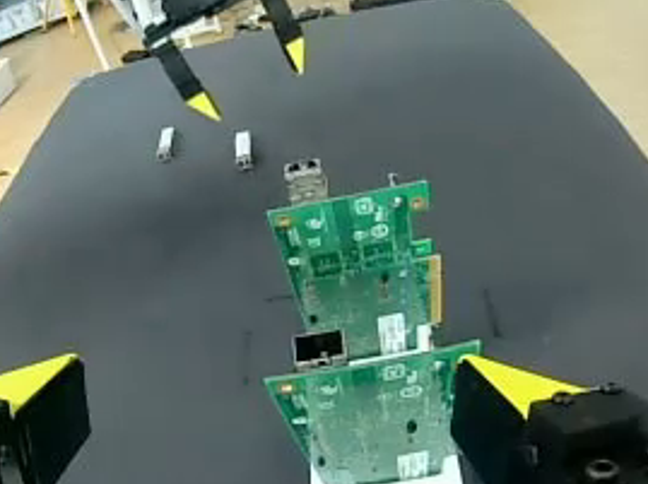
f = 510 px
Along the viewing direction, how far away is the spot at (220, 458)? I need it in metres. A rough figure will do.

0.28 m or so.

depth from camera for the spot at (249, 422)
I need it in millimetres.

I'd estimate 296 mm.

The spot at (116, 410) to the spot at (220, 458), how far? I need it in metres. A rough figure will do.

Looks like 0.09 m.

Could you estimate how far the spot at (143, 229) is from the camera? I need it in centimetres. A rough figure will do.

44 cm or so.

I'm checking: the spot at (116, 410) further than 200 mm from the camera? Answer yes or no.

yes

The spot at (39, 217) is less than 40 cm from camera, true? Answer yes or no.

no

